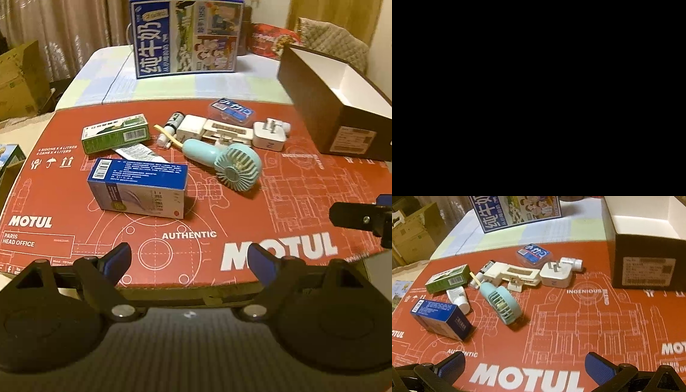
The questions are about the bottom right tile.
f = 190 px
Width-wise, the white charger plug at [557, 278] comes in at 6.2 centimetres.
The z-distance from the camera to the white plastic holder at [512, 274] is 38.2 centimetres.
